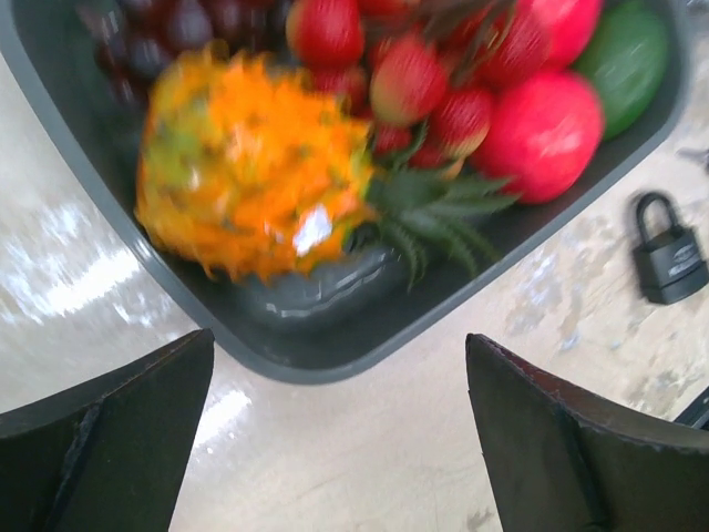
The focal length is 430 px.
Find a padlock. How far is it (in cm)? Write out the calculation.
Location: (670, 265)
Endpoints: (642, 196), (681, 298)
Span in the image = sqrt((681 - 642)**2 + (298 - 196)**2) = 109 px
True span ~ 8.8 cm
Depth = focal length * true span / span in the image = 430 * 8.8 / 109 = 34.7 cm
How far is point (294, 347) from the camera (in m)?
0.238
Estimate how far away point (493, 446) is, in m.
0.116
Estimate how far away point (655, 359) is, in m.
0.380
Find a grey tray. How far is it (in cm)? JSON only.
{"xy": [318, 329], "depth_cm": 26.5}
